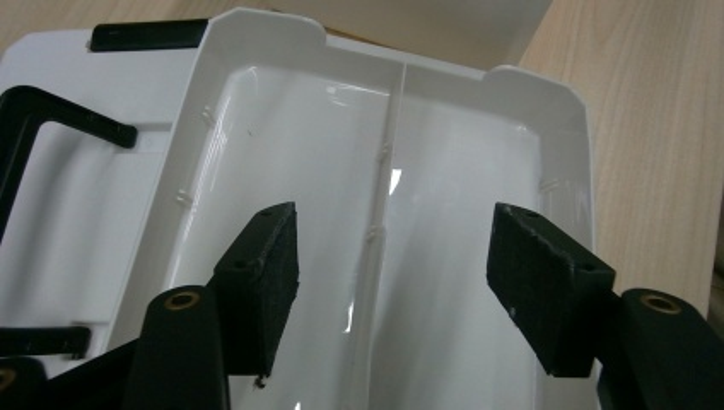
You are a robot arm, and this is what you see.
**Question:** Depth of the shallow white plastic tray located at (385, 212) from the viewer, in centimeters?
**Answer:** ~18.6 cm

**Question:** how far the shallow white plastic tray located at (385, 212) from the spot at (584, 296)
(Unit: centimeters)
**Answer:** ~12.1 cm

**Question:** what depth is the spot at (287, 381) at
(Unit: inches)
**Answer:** ~6.4 in

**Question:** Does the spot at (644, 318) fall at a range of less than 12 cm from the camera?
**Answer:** yes

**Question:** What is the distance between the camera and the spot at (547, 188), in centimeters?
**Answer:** ~18.5 cm

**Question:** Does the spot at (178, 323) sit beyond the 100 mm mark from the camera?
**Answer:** no

